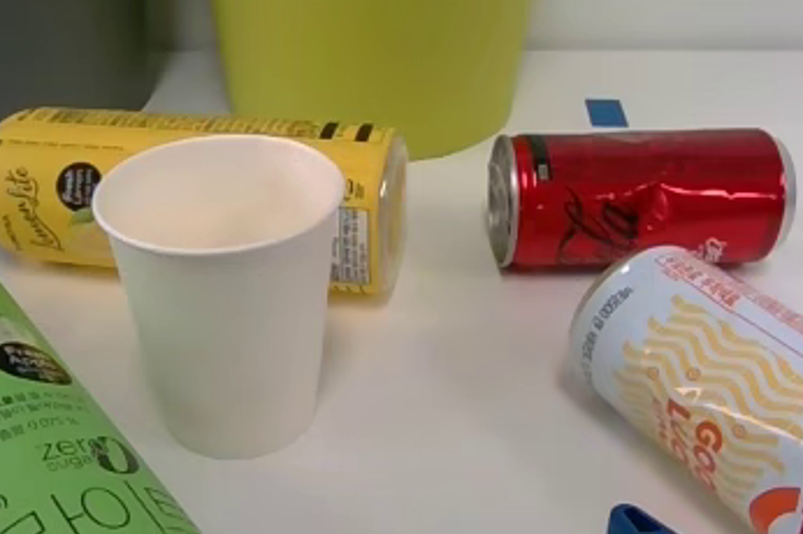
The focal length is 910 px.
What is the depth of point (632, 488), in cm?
26.6
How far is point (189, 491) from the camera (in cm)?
27.3
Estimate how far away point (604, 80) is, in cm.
53.7
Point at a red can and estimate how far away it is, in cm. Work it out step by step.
Location: (576, 196)
Edges: (487, 202), (794, 195)
Apparent size = √((794 − 487)² + (202 − 195)²) = 307 px
Real size ≈ 11.1 cm
Depth = focal length × real size ÷ apparent size = 910 × 11.1 ÷ 307 = 32.9 cm
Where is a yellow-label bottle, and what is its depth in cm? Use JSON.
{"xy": [42, 179], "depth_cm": 35.0}
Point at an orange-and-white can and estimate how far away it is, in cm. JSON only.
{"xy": [741, 393], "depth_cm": 23.3}
